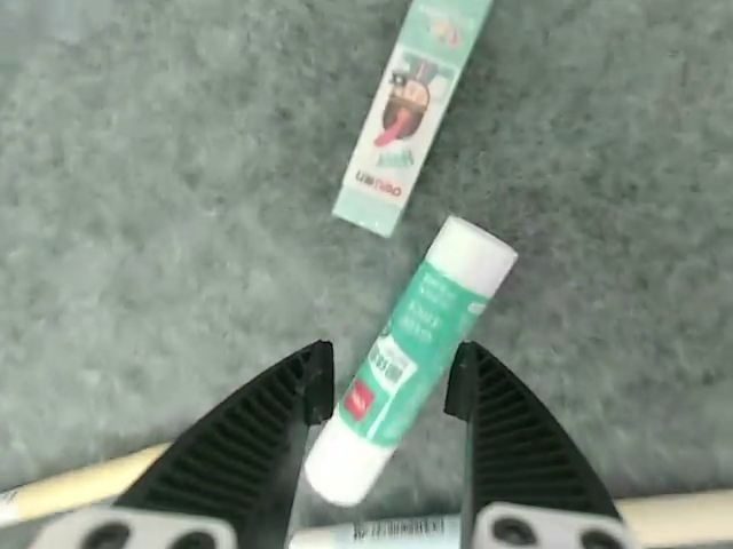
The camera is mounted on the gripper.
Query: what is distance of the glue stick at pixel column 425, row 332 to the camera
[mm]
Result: 128 millimeters.
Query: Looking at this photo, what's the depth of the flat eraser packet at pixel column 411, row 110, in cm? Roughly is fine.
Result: 12 centimeters.
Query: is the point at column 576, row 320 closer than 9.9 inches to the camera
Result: Yes.
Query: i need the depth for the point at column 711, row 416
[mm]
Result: 138 millimeters.
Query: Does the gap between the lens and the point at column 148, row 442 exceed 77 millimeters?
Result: Yes.
